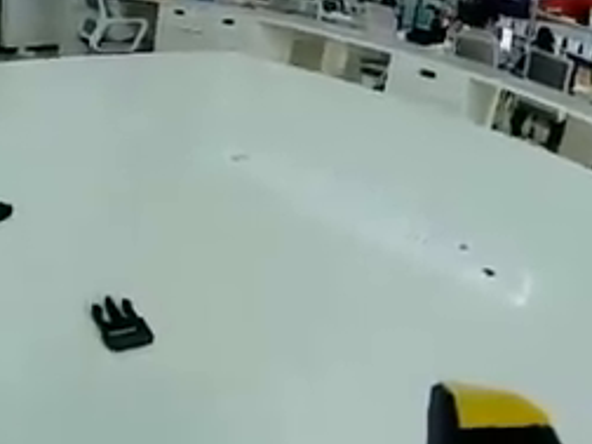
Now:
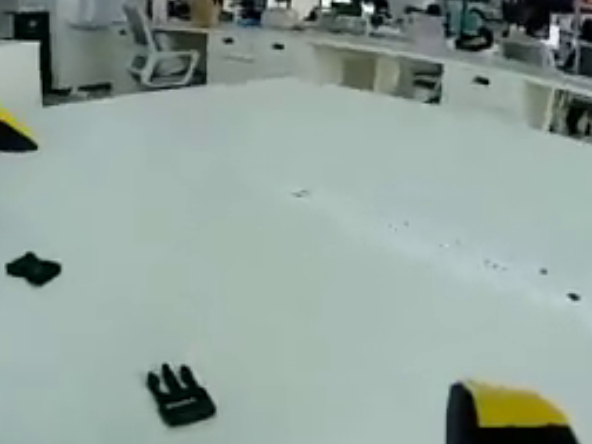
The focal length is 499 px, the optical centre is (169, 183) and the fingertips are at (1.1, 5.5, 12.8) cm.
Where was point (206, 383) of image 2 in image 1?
[145, 315]
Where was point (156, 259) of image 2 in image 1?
[101, 206]
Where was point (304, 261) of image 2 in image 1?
[240, 220]
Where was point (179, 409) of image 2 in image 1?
[121, 337]
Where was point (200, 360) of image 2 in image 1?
[139, 295]
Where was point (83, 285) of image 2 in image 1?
[33, 225]
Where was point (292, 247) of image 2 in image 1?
[229, 207]
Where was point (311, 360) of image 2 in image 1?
[244, 305]
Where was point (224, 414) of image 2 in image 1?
[161, 343]
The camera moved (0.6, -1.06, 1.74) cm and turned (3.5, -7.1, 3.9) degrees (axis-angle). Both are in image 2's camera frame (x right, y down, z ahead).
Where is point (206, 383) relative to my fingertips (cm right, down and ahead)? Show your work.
In image 1: (145, 315)
Lens distortion: too large to triangulate
Depth by eye ≈ 21.1 cm
Right of the camera ≈ 1.7 cm
Down from the camera ≈ 9.0 cm
Offset = (right, down, depth) - fingertips = (1.7, 9.0, 21.1) - (1.1, 5.5, 12.8) = (0.6, 3.5, 8.3) cm
Would the fingertips close on that exact spot? no
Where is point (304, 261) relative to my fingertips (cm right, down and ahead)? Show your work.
In image 1: (240, 220)
Lens distortion: too large to triangulate
Depth by eye ≈ 32.7 cm
Right of the camera ≈ 9.1 cm
Down from the camera ≈ 5.3 cm
Offset = (right, down, depth) - fingertips = (9.1, 5.3, 32.7) - (1.1, 5.5, 12.8) = (8.0, -0.2, 19.9) cm
Would the fingertips close on that exact spot? no
